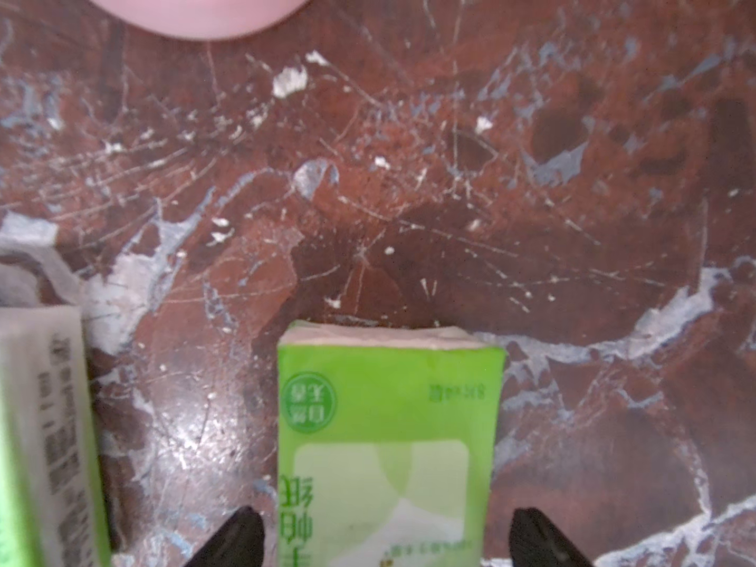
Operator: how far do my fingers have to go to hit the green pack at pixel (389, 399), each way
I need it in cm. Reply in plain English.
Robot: 0.0 cm to the right, 3.8 cm up and 0.1 cm forward, gripper frame.
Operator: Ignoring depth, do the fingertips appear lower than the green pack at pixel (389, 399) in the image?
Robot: Yes.
